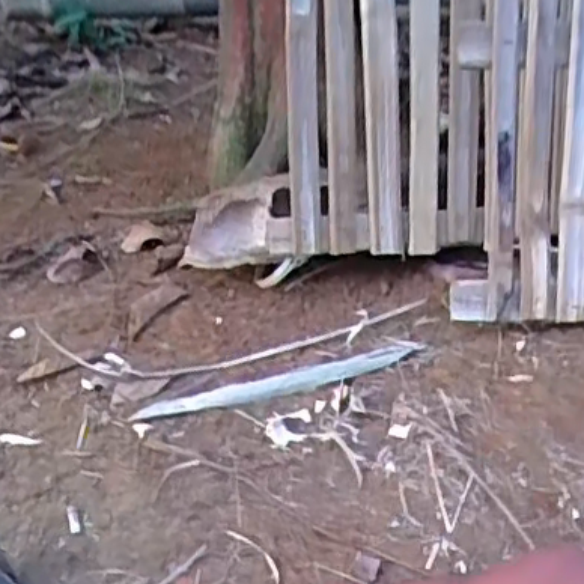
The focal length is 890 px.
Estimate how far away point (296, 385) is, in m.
0.963
